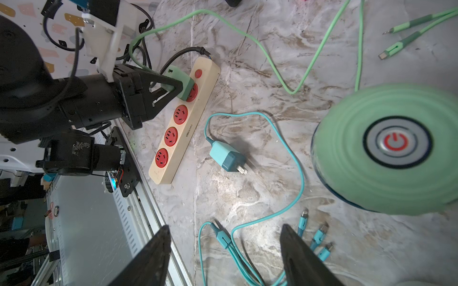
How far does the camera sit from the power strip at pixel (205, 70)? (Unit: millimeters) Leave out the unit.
296

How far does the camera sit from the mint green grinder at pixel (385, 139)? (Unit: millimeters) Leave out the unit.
95

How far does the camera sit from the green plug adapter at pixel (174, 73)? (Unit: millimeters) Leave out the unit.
290

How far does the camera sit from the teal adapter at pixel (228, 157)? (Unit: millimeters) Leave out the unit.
229

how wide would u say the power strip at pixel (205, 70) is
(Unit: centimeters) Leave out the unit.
5.1

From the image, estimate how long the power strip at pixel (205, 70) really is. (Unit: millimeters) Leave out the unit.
248

